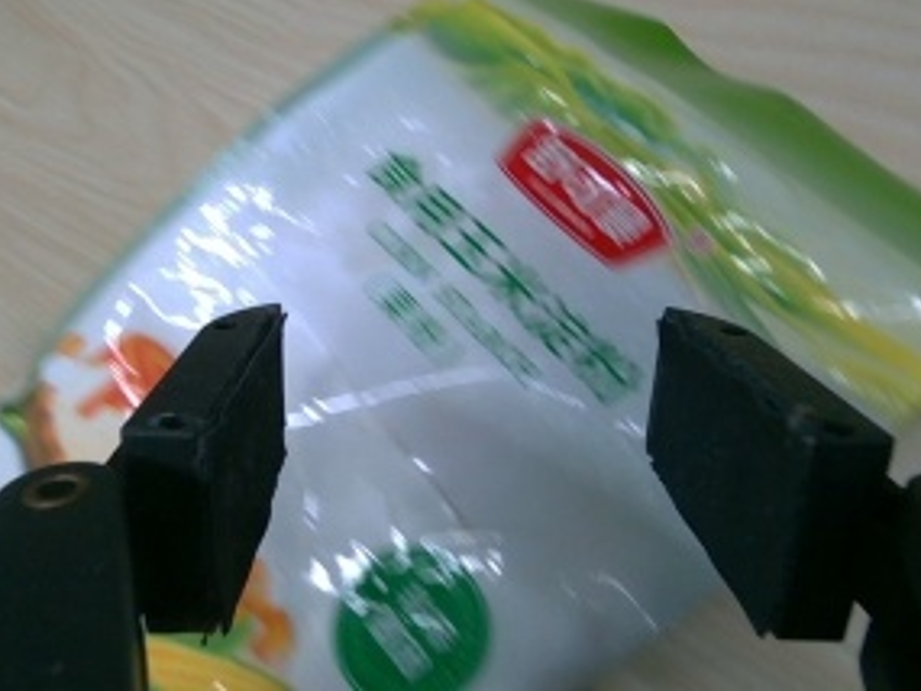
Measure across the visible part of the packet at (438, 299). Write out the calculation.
Physical size ~ 13.2 cm
Opposite edges: (295, 99), (668, 622)
Size in pixels = sqrt((668 - 295)**2 + (622 - 99)**2) = 642 px
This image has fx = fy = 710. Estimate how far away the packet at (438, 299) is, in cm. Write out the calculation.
Depth = focal length * physical size / size in pixels = 710 * 13.2 / 642 = 14.6 cm
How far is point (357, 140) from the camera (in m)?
0.155
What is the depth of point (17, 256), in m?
0.210
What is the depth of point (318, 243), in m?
0.149
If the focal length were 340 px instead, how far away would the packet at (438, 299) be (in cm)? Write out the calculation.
Depth = focal length * physical size / size in pixels = 340 * 13.2 / 642 = 7.0 cm
